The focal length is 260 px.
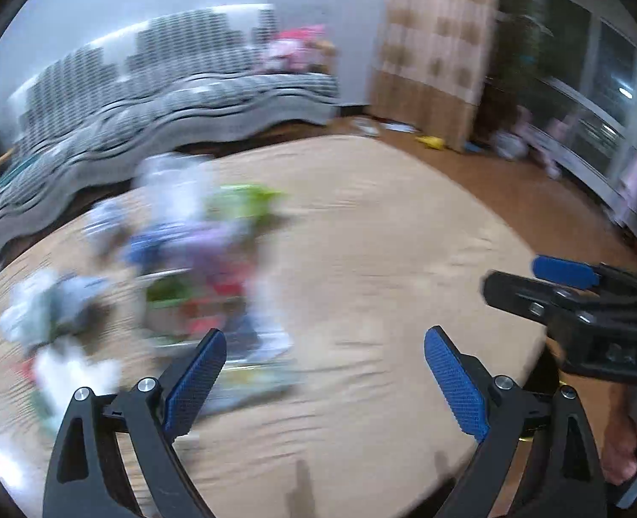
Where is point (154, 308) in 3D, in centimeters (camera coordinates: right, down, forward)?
(-12.9, 3.9, 17.2)

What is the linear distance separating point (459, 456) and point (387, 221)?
0.28 meters

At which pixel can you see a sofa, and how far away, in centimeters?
(152,110), 65.8 centimeters

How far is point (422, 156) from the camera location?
1512 mm

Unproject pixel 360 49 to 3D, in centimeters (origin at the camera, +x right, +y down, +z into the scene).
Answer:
(32.2, -165.9, 156.6)

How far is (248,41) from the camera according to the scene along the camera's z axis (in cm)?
100.8

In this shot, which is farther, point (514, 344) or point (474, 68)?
point (474, 68)

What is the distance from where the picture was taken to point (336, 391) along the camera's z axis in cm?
18.2

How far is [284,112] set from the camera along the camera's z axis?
2.903 feet

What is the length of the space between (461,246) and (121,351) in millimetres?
400

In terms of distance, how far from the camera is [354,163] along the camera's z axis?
1.402ft

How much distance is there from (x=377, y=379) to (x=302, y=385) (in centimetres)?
6.0

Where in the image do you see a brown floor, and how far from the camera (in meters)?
[534,187], 1.479 meters

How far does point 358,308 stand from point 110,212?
334 millimetres

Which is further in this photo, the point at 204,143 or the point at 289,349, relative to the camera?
the point at 204,143

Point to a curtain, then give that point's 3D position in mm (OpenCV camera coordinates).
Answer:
(437,55), at (858, -1486, 1325)

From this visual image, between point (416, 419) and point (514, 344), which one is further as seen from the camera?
point (514, 344)

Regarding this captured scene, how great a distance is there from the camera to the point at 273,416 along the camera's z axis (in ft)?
0.54

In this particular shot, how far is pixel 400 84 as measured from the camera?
1676 millimetres

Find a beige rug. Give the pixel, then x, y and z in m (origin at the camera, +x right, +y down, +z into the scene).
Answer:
(386,246), at (0.077, -0.014, 0.290)

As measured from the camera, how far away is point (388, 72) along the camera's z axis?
166.4 cm

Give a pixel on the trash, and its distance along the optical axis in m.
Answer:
(186, 272), 0.208 m
